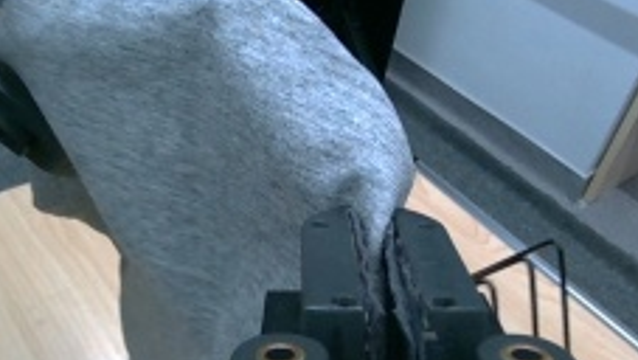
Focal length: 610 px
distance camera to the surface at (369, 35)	1.64 meters
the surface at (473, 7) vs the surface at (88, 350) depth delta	1.20 meters
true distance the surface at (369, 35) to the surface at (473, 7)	0.29 meters
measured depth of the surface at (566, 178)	1.59 meters
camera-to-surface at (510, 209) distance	1.54 meters
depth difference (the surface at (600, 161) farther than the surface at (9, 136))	1.32 meters
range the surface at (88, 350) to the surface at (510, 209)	1.26 meters
